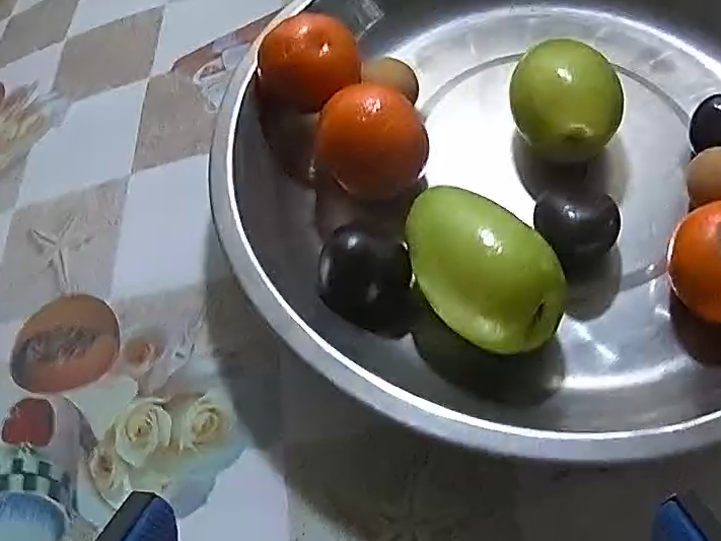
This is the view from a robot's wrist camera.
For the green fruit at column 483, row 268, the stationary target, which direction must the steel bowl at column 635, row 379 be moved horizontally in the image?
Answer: Left.
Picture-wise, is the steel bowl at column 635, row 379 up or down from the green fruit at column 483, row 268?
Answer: Down.
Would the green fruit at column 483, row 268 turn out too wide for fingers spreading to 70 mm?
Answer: No.
